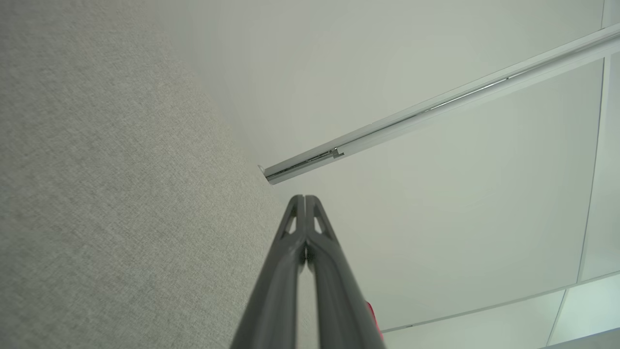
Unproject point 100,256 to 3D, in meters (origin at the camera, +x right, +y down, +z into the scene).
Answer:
(-0.132, 0.045, 0.144)

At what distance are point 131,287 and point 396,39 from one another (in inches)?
28.40

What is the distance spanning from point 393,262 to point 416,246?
4.82 inches

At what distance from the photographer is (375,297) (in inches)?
44.72

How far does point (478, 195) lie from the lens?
84.0cm

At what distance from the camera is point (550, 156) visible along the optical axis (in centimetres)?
75.6

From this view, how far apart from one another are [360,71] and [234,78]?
347 millimetres

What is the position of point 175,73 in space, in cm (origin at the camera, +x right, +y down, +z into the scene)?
(-17.7, -14.6, 30.3)

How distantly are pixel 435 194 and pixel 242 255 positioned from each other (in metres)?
0.771

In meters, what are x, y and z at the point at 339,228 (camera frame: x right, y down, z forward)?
(0.112, 0.165, 0.916)

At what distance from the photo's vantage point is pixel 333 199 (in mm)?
853

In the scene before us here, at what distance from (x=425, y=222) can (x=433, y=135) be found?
1.148 feet

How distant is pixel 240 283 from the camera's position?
0.833ft

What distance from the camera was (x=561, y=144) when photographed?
0.731m

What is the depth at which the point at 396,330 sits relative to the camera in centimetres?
130.4

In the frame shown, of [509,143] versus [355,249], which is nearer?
[509,143]

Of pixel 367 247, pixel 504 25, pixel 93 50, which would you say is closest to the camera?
pixel 93 50

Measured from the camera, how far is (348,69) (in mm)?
642

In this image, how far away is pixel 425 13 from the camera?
0.573m

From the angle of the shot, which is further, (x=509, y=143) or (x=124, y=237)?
(x=509, y=143)

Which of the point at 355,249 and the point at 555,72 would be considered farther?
the point at 355,249

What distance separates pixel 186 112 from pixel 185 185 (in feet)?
0.360

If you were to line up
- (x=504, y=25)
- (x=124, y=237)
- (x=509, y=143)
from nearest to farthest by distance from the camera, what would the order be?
1. (x=124, y=237)
2. (x=504, y=25)
3. (x=509, y=143)
